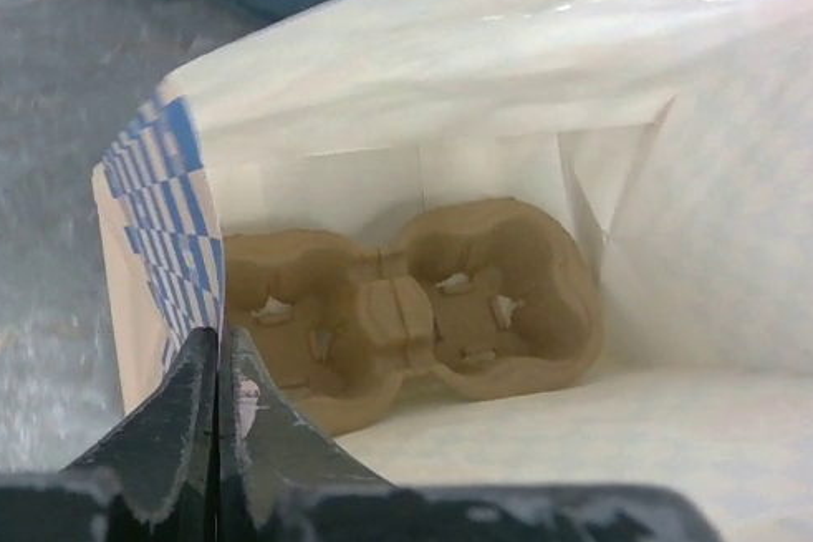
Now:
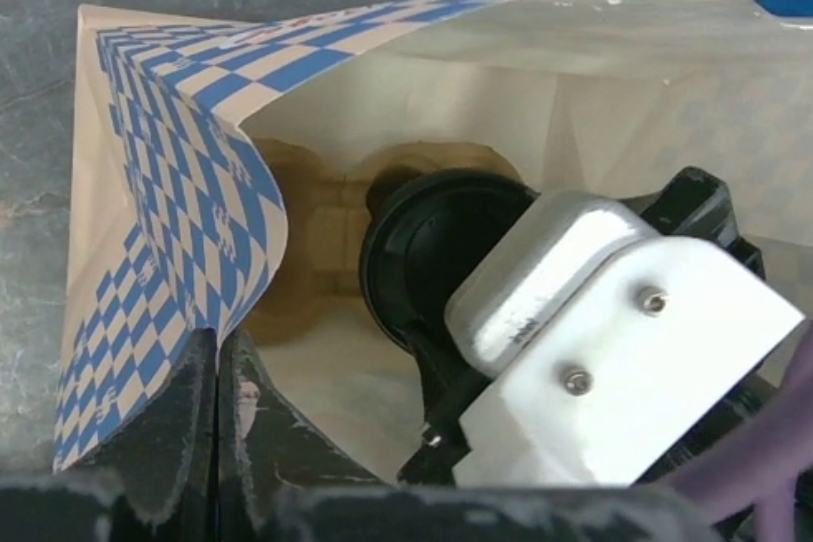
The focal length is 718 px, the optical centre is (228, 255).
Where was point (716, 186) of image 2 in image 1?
moved
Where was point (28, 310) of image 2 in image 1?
[14, 437]
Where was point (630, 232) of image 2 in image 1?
moved
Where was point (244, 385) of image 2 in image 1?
on the gripper
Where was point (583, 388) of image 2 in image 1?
moved
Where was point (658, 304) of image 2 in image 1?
moved
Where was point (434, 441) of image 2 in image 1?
moved
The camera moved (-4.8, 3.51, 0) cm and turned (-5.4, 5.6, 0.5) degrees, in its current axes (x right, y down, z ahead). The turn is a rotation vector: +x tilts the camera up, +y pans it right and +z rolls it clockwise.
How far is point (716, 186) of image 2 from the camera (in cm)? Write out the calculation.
Same point in image 1: it moved, so can't triangulate
Depth ~ 18.0 cm
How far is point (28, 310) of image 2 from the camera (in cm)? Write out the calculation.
Same point in image 1: (14, 437)
Lens distortion: small
With the camera's turn undone = (14, 437) rotated by (5.4, -5.6, -0.5) degrees = (-59, 374)
Disparity in x = -59 - 28 = -87 px
Pixels from centre = -59 - 228 = -287 px
Depth = (focal length * move right - pixels from centre * move ahead) / disparity = (718 * (-4.8) - (-287) * 0) / (-87) = (-3446.4 - 0) / (-87) = -3446.4 / (-87) = 39.6 cm
